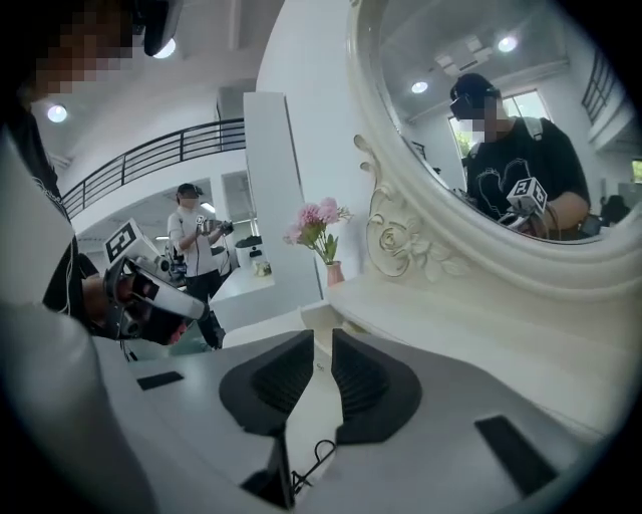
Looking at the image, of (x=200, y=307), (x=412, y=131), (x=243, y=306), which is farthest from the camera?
(x=243, y=306)

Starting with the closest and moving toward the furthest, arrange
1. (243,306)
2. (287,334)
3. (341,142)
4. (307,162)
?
(287,334) → (341,142) → (307,162) → (243,306)

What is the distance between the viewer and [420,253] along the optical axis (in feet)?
0.75

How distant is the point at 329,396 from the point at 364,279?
261 millimetres

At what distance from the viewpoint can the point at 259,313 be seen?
0.76 m

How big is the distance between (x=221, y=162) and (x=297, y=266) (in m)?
2.90

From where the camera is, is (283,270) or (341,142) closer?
(341,142)

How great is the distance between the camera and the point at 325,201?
1.095 ft

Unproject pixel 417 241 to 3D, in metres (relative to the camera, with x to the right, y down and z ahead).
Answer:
(0.163, -0.026, 0.229)

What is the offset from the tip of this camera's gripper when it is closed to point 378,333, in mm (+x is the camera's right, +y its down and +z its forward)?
(85, 50, 78)

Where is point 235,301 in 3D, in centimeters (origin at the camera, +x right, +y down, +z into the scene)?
(-44.5, 23.3, 71.3)

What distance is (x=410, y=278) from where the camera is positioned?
259 millimetres

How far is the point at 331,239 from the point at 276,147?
687mm

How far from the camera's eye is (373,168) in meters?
0.27

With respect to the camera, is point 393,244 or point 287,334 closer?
point 287,334

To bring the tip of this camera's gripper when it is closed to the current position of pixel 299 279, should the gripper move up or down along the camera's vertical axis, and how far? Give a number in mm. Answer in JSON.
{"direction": "down", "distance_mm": 74}

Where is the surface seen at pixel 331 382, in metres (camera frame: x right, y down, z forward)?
(0.016, 0.185, 0.185)

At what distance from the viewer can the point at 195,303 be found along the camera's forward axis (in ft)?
0.49

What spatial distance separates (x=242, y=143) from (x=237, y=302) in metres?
3.35

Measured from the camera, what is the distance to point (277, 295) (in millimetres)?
796

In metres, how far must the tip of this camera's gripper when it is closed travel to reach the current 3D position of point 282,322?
0.34

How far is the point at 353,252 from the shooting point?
48.5cm

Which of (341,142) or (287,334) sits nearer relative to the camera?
(287,334)

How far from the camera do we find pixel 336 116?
34.9 cm

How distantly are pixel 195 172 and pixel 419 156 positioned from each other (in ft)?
11.27

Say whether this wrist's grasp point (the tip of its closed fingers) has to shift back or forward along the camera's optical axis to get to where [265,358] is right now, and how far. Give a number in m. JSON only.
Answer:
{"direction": "back", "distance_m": 0.045}

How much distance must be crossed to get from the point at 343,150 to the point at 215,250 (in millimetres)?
2055
